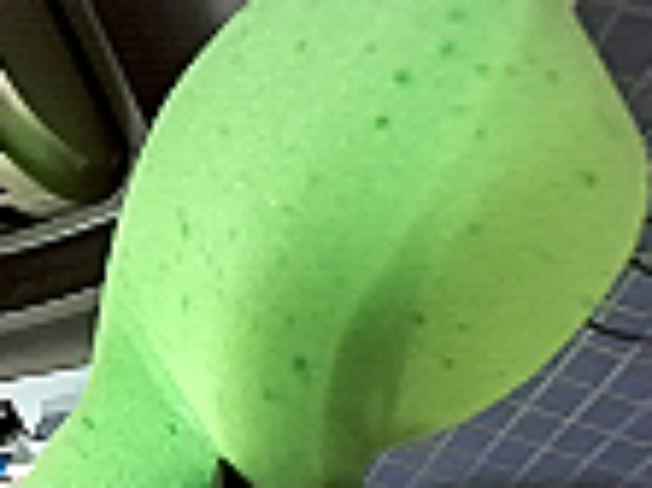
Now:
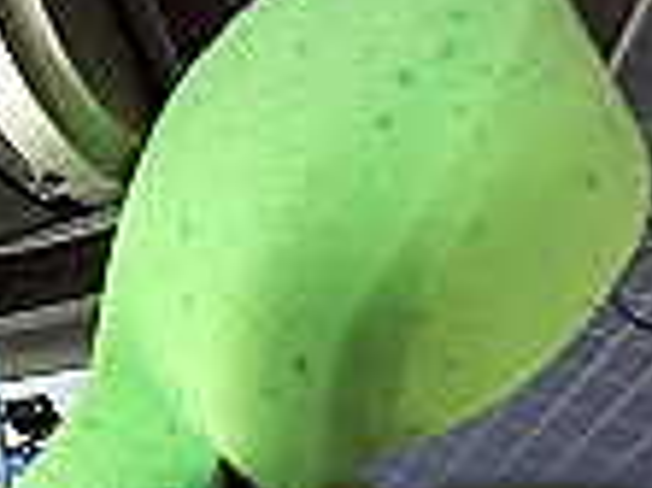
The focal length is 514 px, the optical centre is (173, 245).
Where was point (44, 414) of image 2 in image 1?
[7, 420]
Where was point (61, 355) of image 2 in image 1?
[23, 361]
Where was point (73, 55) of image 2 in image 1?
[8, 71]
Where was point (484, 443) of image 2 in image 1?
[455, 447]
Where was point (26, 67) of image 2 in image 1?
out of view
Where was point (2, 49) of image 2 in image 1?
out of view
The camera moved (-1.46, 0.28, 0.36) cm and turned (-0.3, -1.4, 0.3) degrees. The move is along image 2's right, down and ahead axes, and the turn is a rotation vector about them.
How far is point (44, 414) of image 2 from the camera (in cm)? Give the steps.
In image 1: (7, 420)
Lens distortion: small
Without the rotation = (7, 420) rotated by (0.3, 1.4, -0.3) degrees = (22, 417)
Disparity in x = 22 - 44 = -22 px
Pixels from centre = 22 - 173 = -151 px
Depth = (focal length * move right - pixels from centre * move ahead) / disparity = (514 * (-1.46) - (-151) * 0.36) / (-22) = (-750.44 - (-54.36)) / (-22) = -696.08 / (-22) = 31.6 cm
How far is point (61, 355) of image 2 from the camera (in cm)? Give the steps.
In image 1: (23, 361)
Lens distortion: small
Without the rotation = (23, 361) rotated by (0.3, 1.4, -0.3) degrees = (37, 358)
Disparity in x = 37 - 61 = -24 px
Pixels from centre = 37 - 173 = -136 px
Depth = (focal length * move right - pixels from centre * move ahead) / disparity = (514 * (-1.46) - (-136) * 0.36) / (-24) = (-750.44 - (-48.96)) / (-24) = -701.48 / (-24) = 29.2 cm
